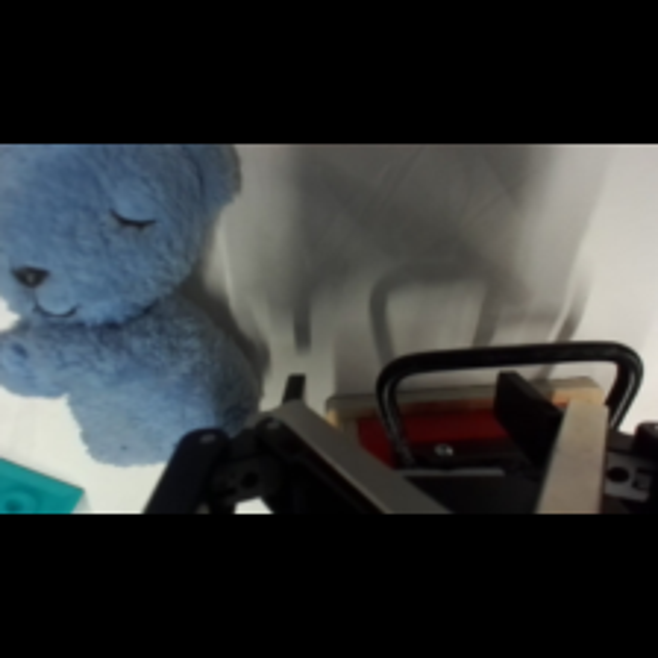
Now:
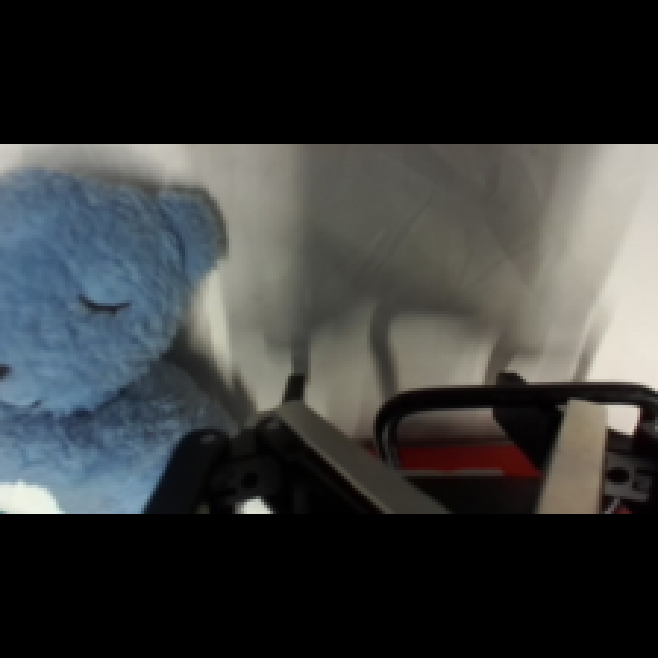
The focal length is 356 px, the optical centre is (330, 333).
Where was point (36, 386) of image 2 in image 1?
[73, 289]
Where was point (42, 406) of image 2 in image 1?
[76, 315]
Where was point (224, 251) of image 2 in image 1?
[239, 185]
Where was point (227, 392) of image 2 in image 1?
[239, 333]
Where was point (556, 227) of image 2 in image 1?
[549, 161]
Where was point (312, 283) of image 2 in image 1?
[320, 221]
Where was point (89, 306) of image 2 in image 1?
[119, 220]
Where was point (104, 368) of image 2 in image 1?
[132, 279]
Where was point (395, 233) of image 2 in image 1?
[397, 169]
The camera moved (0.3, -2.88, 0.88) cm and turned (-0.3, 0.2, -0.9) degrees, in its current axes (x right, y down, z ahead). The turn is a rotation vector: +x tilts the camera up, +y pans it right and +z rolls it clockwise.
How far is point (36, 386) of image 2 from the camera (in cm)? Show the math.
Match in image 1: (73, 289)
Lens distortion: small
Without the rotation = (73, 289) rotated by (0.3, -0.2, 0.9) degrees = (72, 283)
Disparity in y = 283 - 386 = -103 px
Pixels from centre = 283 - 333 = -50 px
Depth = (focal length · move down - pixels from centre · move ahead) / disparity = (356 · (-2.88) - (-50) · 0.88) / (-103) = (-1025.28 - (-44)) / (-103) = -981.28 / (-103) = 9.5 cm
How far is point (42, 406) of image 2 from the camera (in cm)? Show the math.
Match in image 1: (76, 315)
Lens distortion: small
Without the rotation = (76, 315) rotated by (0.3, -0.2, 0.9) degrees = (74, 309)
Disparity in y = 309 - 406 = -97 px
Pixels from centre = 309 - 333 = -24 px
Depth = (focal length · move down - pixels from centre · move ahead) / disparity = (356 · (-2.88) - (-24) · 0.88) / (-97) = (-1025.28 - (-21.12)) / (-97) = -1004.16 / (-97) = 10.4 cm
